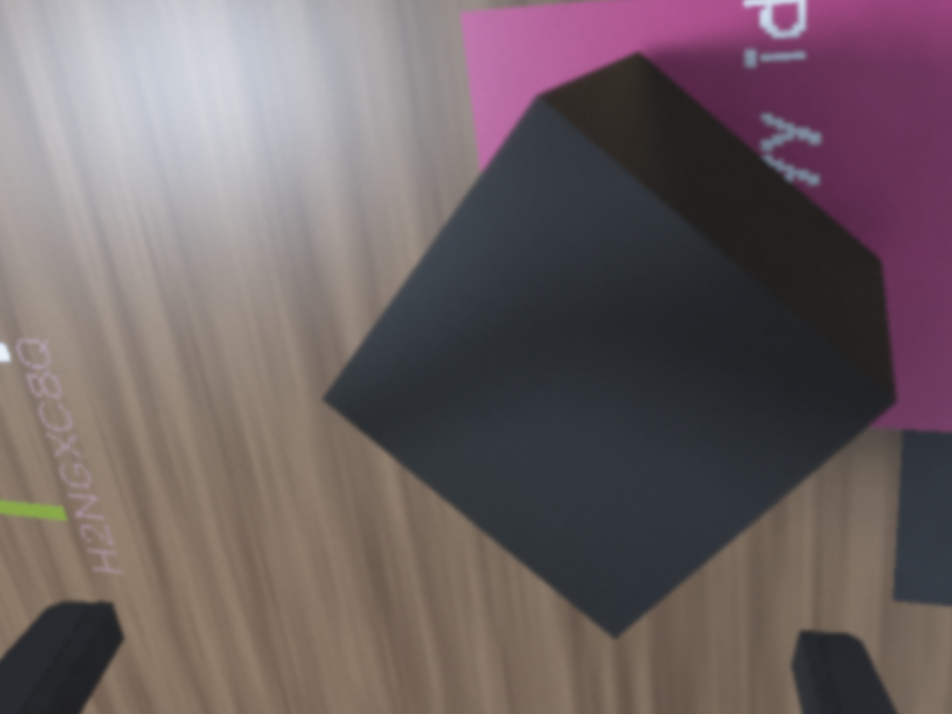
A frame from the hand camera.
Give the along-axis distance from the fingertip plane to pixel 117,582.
About 2.1 in, forward only.

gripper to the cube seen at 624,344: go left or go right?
Confirmed: right.

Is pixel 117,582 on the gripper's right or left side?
Looks like left.

